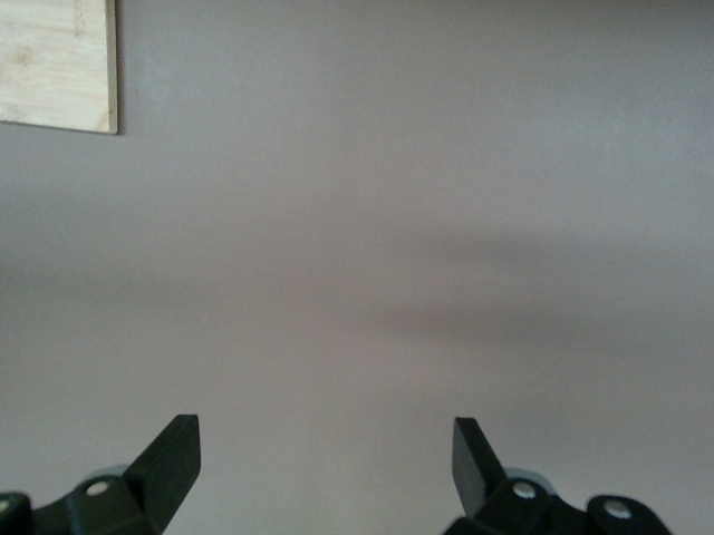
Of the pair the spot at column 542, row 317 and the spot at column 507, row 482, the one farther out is the spot at column 542, row 317.
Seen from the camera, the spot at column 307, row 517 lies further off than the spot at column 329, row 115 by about 130 millimeters.
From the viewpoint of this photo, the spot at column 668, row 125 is 454 millimeters away.
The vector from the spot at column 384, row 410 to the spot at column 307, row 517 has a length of 195 millimeters.
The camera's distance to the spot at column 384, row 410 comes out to 540 millimeters.
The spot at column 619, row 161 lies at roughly 463 millimeters from the camera.
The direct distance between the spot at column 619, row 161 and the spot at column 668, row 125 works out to 60 millimeters.
